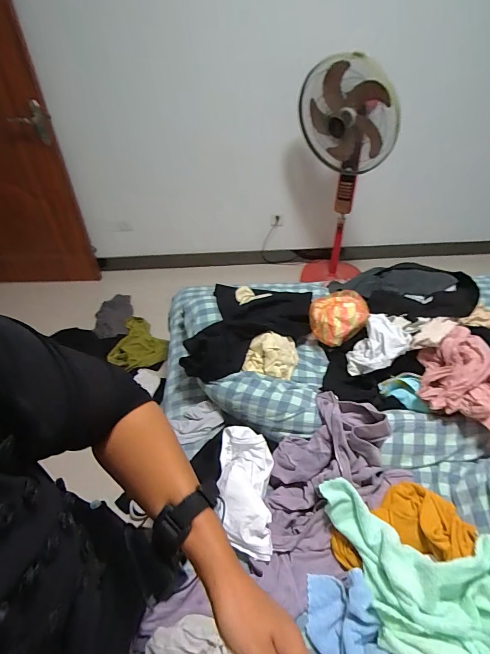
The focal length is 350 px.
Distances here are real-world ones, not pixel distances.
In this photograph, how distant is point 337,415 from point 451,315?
1.650 ft

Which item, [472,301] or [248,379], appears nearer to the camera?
[248,379]

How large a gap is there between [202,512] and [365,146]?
1.74 m

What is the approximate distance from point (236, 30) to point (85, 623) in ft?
2.76

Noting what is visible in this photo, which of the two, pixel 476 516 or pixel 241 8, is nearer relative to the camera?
pixel 241 8

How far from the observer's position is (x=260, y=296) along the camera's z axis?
1200 millimetres

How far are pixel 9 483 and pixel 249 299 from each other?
97.5cm

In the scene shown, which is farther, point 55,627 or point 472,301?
point 472,301

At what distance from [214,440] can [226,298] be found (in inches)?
18.46

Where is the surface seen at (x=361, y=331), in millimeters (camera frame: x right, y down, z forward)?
(373, 14, 1120)

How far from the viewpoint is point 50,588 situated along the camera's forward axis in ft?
0.73

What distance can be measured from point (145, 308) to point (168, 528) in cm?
182.5

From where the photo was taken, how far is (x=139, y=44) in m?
0.97

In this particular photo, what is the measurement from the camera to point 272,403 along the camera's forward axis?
893 millimetres

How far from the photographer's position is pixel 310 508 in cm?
80.4

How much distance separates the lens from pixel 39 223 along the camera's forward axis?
192.9 cm

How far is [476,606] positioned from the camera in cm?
63.0

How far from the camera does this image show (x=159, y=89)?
1.12 meters

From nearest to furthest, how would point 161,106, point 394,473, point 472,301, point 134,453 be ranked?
1. point 134,453
2. point 394,473
3. point 472,301
4. point 161,106

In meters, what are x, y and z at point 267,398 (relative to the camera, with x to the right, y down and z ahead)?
(0.057, 0.185, 0.902)

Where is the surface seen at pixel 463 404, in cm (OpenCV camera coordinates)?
(50.4, 17.8, 80.3)

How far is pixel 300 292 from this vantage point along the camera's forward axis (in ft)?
4.07

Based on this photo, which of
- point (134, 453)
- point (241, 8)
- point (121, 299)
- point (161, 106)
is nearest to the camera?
point (134, 453)
